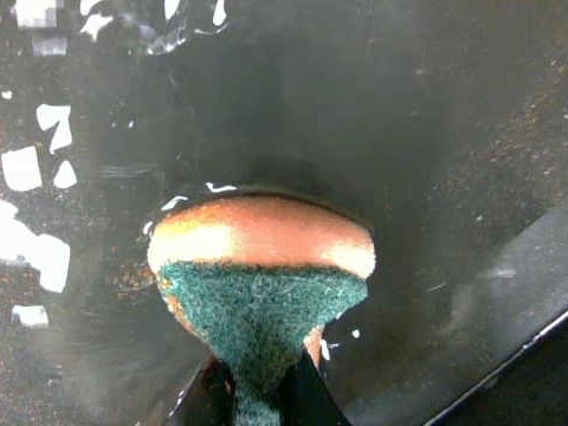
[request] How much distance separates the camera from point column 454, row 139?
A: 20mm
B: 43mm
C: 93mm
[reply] C
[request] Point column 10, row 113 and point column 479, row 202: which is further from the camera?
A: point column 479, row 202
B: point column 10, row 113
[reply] A
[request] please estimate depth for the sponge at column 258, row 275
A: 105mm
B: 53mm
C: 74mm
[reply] C
